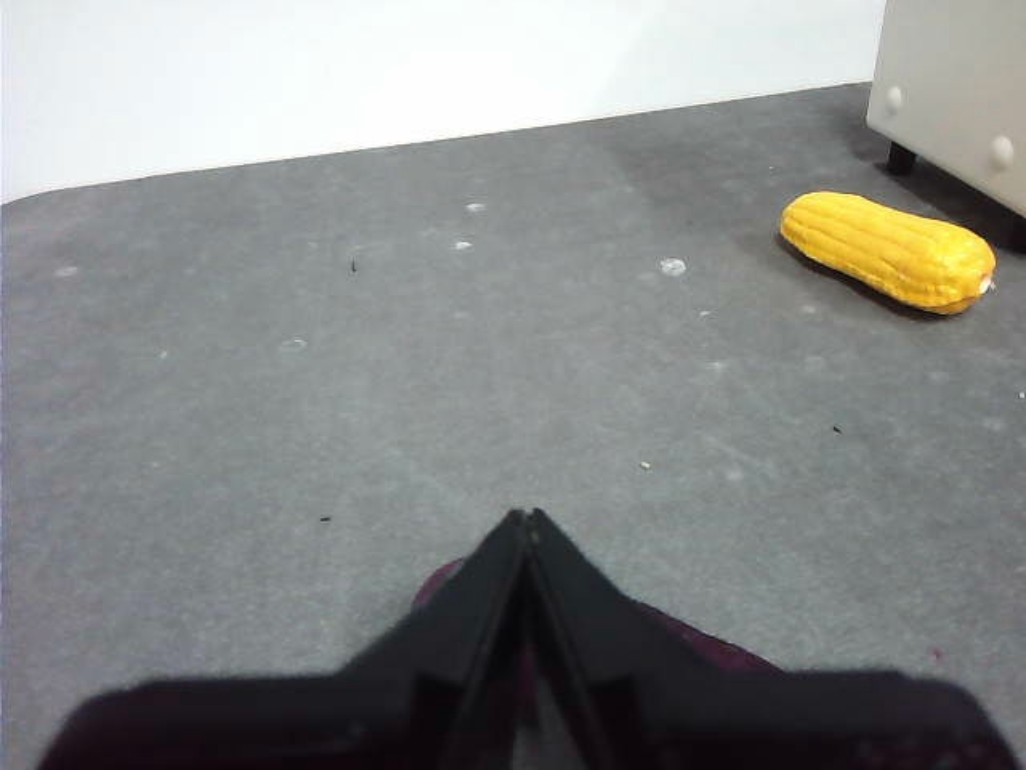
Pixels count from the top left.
Question: Jaw opening for the long yellow fruit at (927, 263)? Answer in a sentence.
Answer: From the image, the width of the long yellow fruit at (927, 263) is estimated at 1.7 inches.

